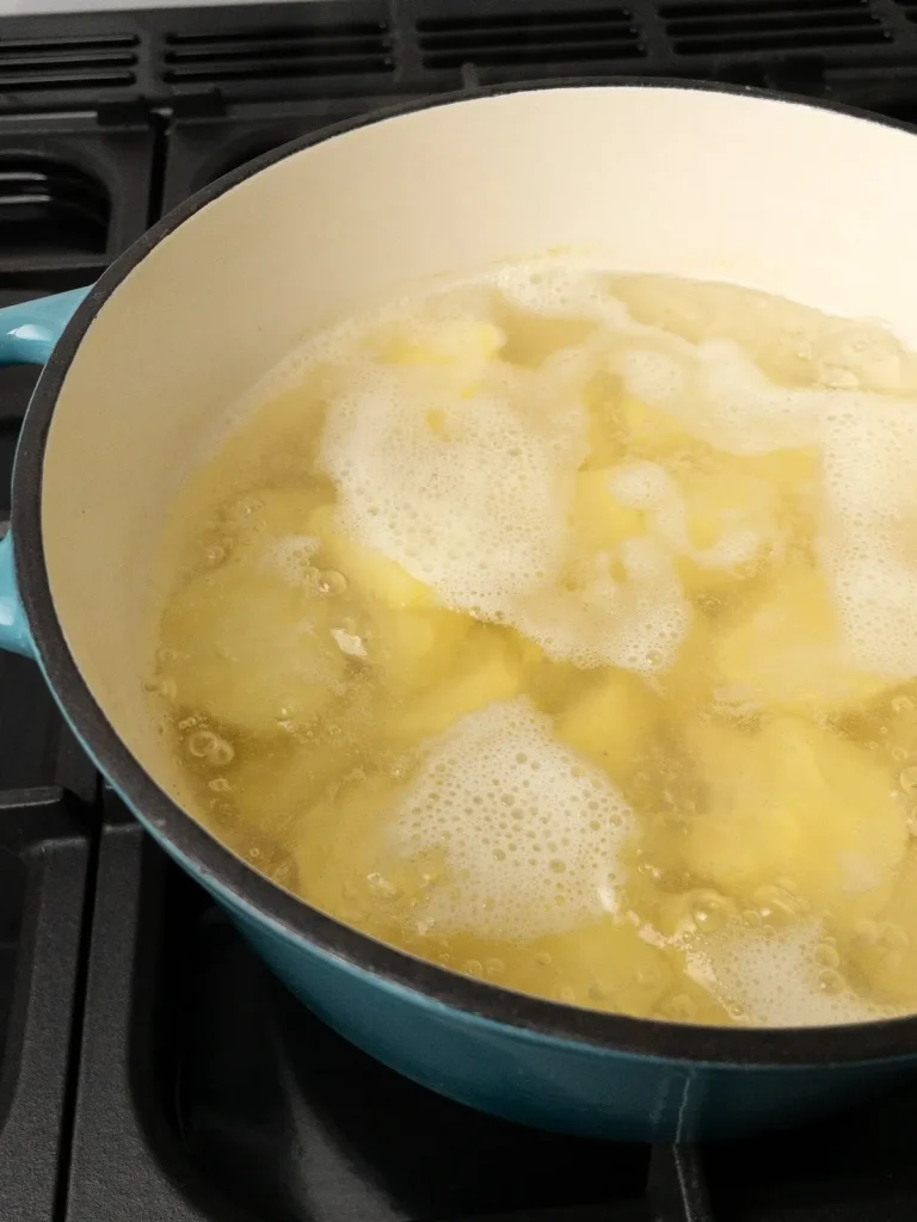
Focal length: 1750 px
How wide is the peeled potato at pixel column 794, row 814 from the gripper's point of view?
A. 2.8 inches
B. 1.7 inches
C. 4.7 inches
B
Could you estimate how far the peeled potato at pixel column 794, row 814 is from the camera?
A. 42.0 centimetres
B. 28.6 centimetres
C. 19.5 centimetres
A
